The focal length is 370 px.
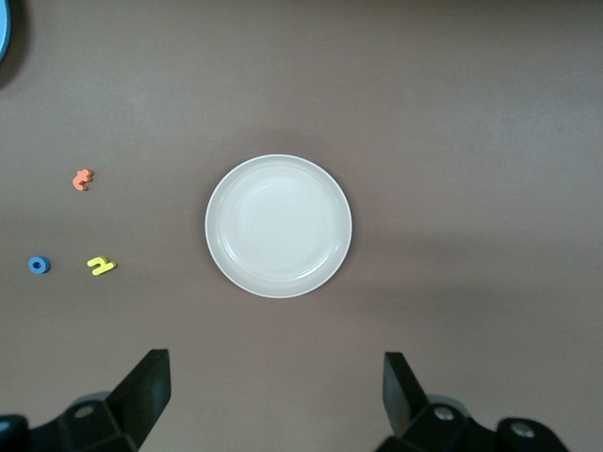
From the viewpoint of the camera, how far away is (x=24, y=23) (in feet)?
1.535

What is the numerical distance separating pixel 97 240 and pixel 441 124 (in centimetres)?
50.8

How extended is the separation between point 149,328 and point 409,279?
39.3 centimetres

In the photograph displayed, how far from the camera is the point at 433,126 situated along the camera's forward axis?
49.3 centimetres

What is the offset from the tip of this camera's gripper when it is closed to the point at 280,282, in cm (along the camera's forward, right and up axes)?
(35.4, -2.3, -1.9)

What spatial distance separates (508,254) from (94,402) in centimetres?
54.9

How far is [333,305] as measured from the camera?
537 mm

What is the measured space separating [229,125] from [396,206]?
255 millimetres

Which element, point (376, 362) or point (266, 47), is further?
point (376, 362)

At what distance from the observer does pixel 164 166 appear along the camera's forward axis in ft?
1.643

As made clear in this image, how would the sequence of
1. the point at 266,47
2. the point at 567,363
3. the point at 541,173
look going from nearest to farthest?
the point at 266,47, the point at 541,173, the point at 567,363

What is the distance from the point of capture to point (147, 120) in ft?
1.607

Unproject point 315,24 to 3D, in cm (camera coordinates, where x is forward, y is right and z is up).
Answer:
(47.0, 1.5, 26.4)

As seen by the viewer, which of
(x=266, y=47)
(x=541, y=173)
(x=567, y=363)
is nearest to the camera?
(x=266, y=47)

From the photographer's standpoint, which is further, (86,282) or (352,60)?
(86,282)

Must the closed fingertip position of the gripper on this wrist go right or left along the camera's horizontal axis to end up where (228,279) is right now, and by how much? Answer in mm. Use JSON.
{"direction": "left", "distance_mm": 99}

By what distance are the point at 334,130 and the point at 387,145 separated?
76 mm

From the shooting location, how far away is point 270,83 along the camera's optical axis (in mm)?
482

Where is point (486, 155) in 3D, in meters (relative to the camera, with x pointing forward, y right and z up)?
(0.500, 0.252, 0.099)

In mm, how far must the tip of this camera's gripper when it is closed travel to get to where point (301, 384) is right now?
436

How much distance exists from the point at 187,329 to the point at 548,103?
0.600 meters

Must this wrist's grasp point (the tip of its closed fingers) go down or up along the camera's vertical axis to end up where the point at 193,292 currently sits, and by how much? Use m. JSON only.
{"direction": "down", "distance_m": 0.035}

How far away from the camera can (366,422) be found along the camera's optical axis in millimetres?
571

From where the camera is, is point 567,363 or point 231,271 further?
point 567,363

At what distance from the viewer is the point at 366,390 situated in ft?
1.840

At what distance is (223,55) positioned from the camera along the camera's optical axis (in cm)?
47.6

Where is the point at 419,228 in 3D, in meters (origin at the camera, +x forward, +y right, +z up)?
(0.517, 0.164, -0.001)
